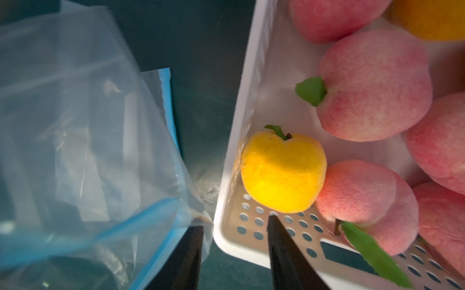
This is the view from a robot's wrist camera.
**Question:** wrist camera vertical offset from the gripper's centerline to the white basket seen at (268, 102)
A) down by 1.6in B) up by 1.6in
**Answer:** B

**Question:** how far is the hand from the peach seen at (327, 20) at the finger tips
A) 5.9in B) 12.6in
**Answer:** A

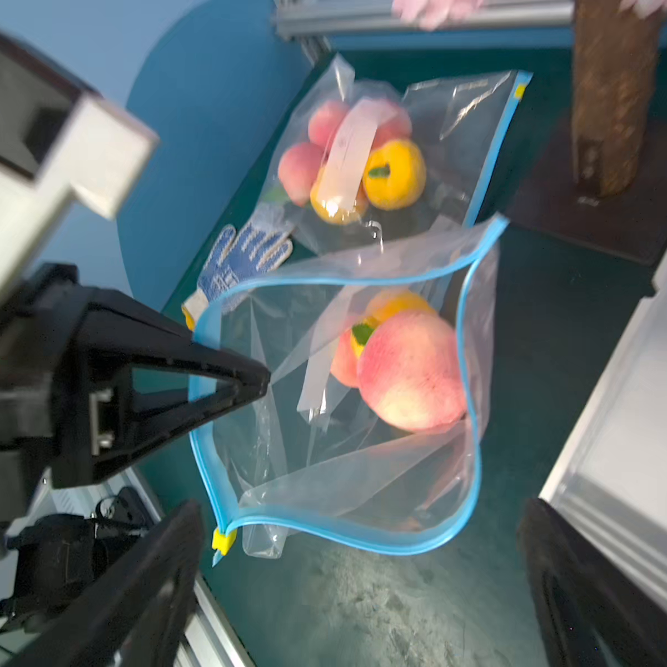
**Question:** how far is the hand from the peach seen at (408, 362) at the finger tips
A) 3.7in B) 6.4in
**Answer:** B

